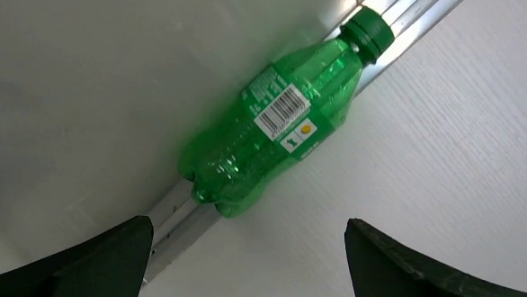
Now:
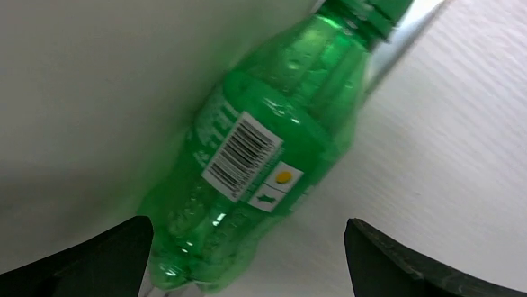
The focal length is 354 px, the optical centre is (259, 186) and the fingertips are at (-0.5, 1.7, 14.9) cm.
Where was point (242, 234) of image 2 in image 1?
[268, 166]
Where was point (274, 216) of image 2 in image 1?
[292, 157]
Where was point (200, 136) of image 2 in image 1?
[256, 96]
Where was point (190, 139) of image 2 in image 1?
[245, 99]
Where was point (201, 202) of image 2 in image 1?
[247, 138]
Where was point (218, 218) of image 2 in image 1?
[257, 148]
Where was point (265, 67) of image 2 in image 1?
[304, 61]
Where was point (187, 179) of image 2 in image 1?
[240, 123]
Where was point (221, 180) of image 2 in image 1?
[267, 124]
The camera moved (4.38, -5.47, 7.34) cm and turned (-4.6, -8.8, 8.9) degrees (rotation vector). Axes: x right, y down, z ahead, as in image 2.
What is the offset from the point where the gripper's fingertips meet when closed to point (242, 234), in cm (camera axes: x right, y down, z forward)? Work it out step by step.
Same point in image 1: (268, 166)
Lens distortion: small
Corrected for the turn = (268, 166) rotated by (4.6, 8.8, -8.9) degrees = (318, 131)
Shift in y = 131 - 234 = -103 px
Pixels from centre = 131 - 186 = -55 px
Depth = (focal length * move down - pixels from centre * move ahead) / shift = (354 * (-5.47) - (-55) * 7.34) / (-103) = (-1936.38 - (-403.7)) / (-103) = -1532.68 / (-103) = 14.9 cm
Right of the camera = (x - centre x) * depth / focal length = (242 - 259) * 14.9 / 354 = -0.7 cm
Down from the camera = (y - centre y) * depth / focal length = (234 - 186) * 14.9 / 354 = 2.0 cm
From the fingertips = (right, down, depth) - fingertips = (-0.7, 2.0, 14.9) - (-0.5, 1.7, 14.9) = (-0.2, 0.3, 0.0) cm
Between the fingers? yes
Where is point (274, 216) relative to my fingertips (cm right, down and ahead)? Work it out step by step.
Same point in image 1: (292, 157)
Lens distortion: small
Corrected for the turn = (292, 157) rotated by (4.6, 8.8, -8.9) degrees = (341, 118)
Shift in y = 118 - 216 = -98 px
Pixels from centre = 118 - 186 = -68 px
Depth = (focal length * move down - pixels from centre * move ahead) / shift = (354 * (-5.47) - (-68) * 7.34) / (-98) = (-1936.38 - (-499.12)) / (-98) = -1437.26 / (-98) = 14.7 cm
Right of the camera = (x - centre x) * depth / focal length = (274 - 259) * 14.7 / 354 = 0.6 cm
Down from the camera = (y - centre y) * depth / focal length = (216 - 186) * 14.7 / 354 = 1.2 cm
From the fingertips = (right, down, depth) - fingertips = (0.6, 1.2, 14.7) - (-0.5, 1.7, 14.9) = (1.1, -0.5, -0.2) cm
Between the fingers? yes
